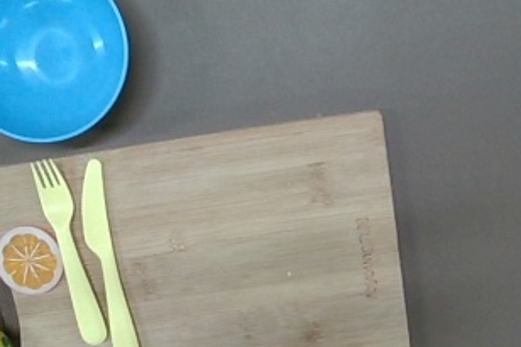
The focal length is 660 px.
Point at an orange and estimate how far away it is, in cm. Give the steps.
Pixel: (27, 253)
Edges: (28, 227), (28, 293)
Span in the image = 293 − 227 = 66 px
Physical span ≈ 5.6 cm
Distance = focal length × physical span ÷ span in the image = 660 × 5.6 ÷ 66 = 56.0 cm
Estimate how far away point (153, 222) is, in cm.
54.0
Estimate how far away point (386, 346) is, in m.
0.559
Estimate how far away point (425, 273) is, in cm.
55.8
